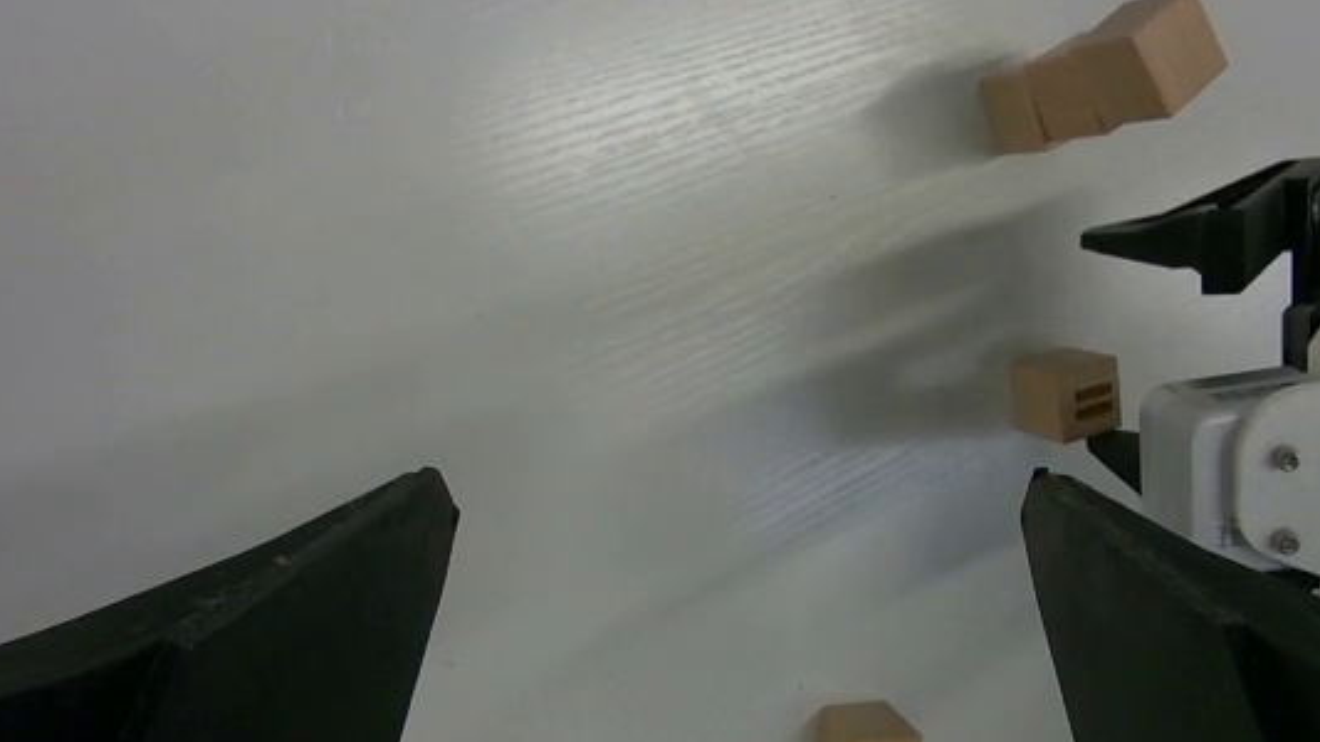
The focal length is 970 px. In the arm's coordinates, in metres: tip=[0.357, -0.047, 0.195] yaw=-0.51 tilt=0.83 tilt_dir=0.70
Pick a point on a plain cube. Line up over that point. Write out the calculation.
Plain cube: pixel (1153, 53)
Going straight down, the gripper lands at: (548, 373)
Gap right in the picture: about 0.171 m
Gap up in the picture: about 0.099 m
Picture right, in the arm's axes = (cos(yaw), sin(yaw)) = (cos(-0.51), sin(-0.51)) = (0.873, -0.488)
Picture up, in the arm's axes = (-sin(yaw), cos(yaw)) = (0.488, 0.873)
Move = gap right * picture right + gap up * picture up = 0.171 * (0.873, -0.488) + 0.099 * (0.488, 0.873) = (0.198, 0.003) m
New position = tip + move = (0.357, -0.047) + (0.198, 0.003) = (0.555, -0.044) m
Distance to move = sqrt(0.198^2 + 0.003^2) = 0.198 m
Lined up to begin with (within 0.02 m)? 0.198 >= 0.02, so no
